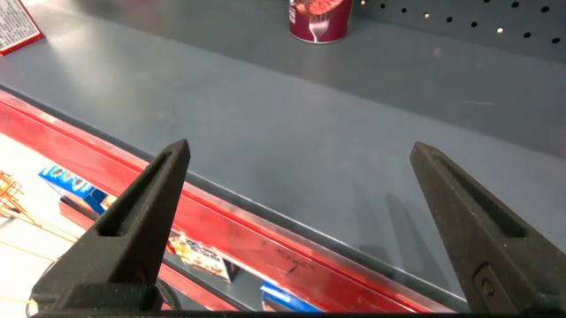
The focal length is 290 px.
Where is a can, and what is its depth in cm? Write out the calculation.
Pixel: (319, 17)
Endpoints: (289, 21), (348, 21)
Span in pixels = 348 - 289 = 59 px
Real span ≈ 6.9 cm
Depth = focal length · real span / span in pixels = 290 · 6.9 / 59 = 33.9 cm
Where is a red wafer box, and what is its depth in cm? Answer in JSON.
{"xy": [20, 32], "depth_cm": 32.1}
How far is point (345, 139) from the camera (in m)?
0.229
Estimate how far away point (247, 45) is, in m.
0.325
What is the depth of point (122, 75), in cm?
28.7
